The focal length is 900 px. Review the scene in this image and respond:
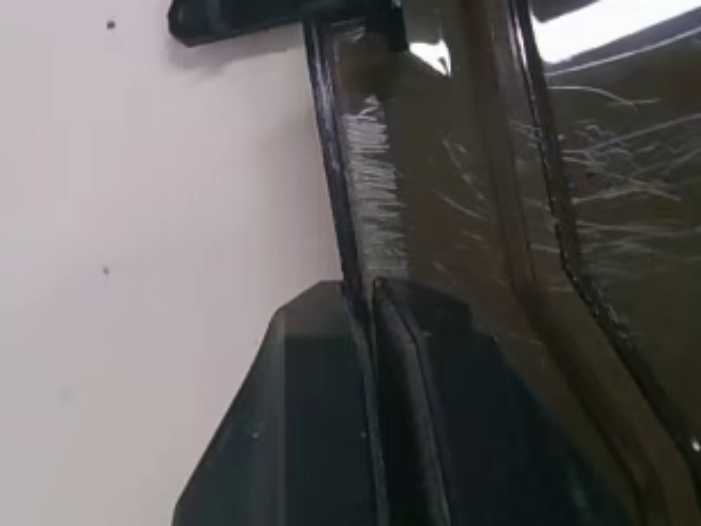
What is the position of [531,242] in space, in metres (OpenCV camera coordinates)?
(0.021, -0.002, 0.106)

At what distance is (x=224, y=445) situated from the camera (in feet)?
0.230

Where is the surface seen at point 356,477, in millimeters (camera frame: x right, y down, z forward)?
(0, 16, 67)

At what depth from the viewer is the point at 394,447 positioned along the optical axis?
0.240 feet

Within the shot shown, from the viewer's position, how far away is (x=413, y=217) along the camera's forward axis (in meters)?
0.108

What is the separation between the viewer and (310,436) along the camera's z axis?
70mm

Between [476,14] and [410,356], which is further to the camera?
[476,14]

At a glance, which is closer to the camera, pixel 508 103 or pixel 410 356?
pixel 410 356

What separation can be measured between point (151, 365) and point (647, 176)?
65mm

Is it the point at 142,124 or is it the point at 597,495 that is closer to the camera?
the point at 597,495

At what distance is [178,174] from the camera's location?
12.2 centimetres

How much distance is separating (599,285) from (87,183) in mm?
69

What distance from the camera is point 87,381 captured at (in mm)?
116

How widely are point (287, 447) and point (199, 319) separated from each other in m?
0.050

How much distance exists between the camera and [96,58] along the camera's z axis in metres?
0.128

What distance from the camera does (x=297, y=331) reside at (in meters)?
0.083

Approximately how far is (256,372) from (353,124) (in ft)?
0.142

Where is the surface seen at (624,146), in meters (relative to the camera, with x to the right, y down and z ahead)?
(0.032, -0.014, 0.108)

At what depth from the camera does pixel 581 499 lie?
66 millimetres

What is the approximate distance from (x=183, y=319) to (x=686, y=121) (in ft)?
0.216

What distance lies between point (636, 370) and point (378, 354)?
0.033 m
